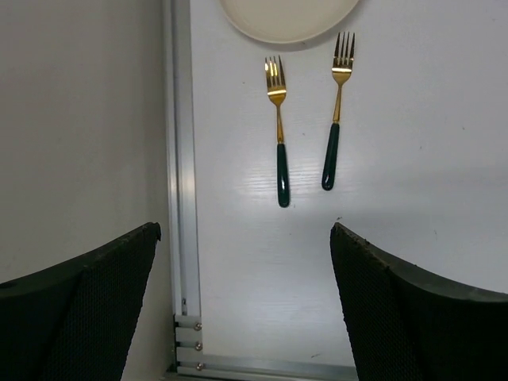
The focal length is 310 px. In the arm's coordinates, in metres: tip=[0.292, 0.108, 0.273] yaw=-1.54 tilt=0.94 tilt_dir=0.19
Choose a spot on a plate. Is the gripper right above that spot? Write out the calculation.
Plate: pixel (275, 21)
Going straight down, the gripper lands at: (294, 214)
Gap right in the picture: about -0.021 m
Gap up in the picture: about 0.248 m
Picture right, in the arm's axes = (cos(yaw), sin(yaw)) = (cos(-1.54), sin(-1.54)) = (0.031, -1.000)
Picture up, in the arm's axes = (-sin(yaw), cos(yaw)) = (1.000, 0.031)
Move = gap right * picture right + gap up * picture up = -0.021 * (0.031, -1.000) + 0.248 * (1.000, 0.031) = (0.247, 0.029) m
Goal = tip + move = (0.292, 0.108) + (0.247, 0.029) = (0.539, 0.137) m
Distance to move = sqrt(0.247^2 + 0.029^2) = 0.249 m
Lined up (within 0.02 m)? 0.249 >= 0.02, so no
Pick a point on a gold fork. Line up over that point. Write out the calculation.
Gold fork: pixel (344, 55)
Going straight down, the gripper lands at: (294, 214)
Gap right in the picture: about 0.064 m
Gap up in the picture: about 0.197 m
Picture right, in the arm's axes = (cos(yaw), sin(yaw)) = (cos(-1.54), sin(-1.54)) = (0.031, -1.000)
Picture up, in the arm's axes = (-sin(yaw), cos(yaw)) = (1.000, 0.031)
Move = gap right * picture right + gap up * picture up = 0.064 * (0.031, -1.000) + 0.197 * (1.000, 0.031) = (0.199, -0.058) m
Goal = tip + move = (0.292, 0.108) + (0.199, -0.058) = (0.491, 0.050) m
Distance to move = sqrt(0.199^2 + (-0.058)^2) = 0.207 m
Lined up already (within 0.02 m)? 0.207 >= 0.02, so no
